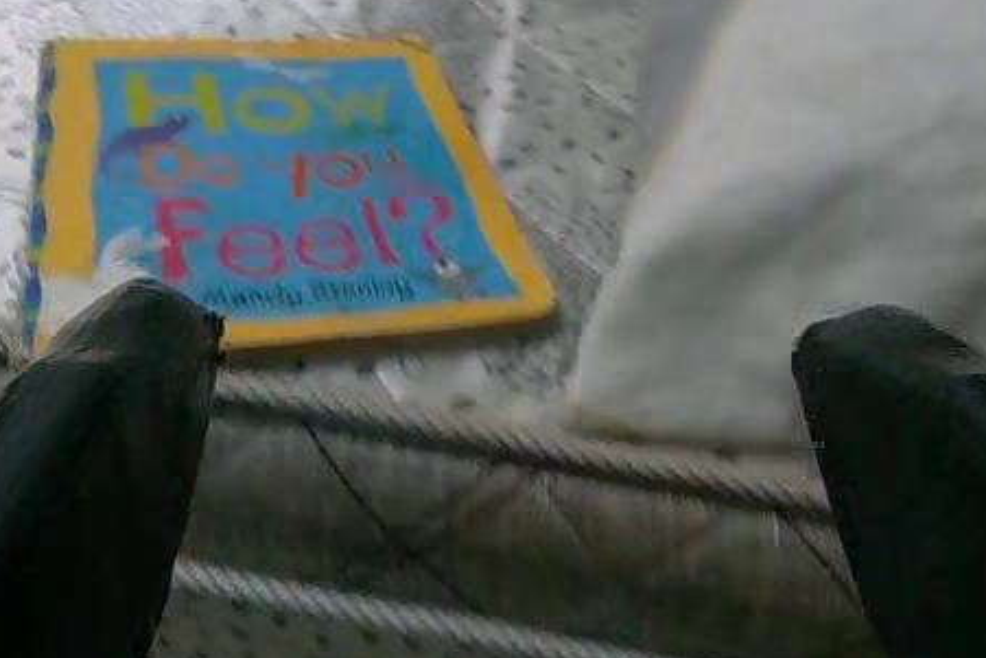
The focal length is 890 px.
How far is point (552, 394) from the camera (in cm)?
28.6
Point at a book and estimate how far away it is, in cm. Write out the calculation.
Position in the image: (280, 189)
Edge pixels: (33, 196), (503, 196)
Apparent size = 503 - 33 = 470 px
Actual size ≈ 17.5 cm
Distance from the camera = focal length * actual size / apparent size = 890 * 17.5 / 470 = 33.1 cm
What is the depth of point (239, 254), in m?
0.305
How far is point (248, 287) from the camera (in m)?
0.294
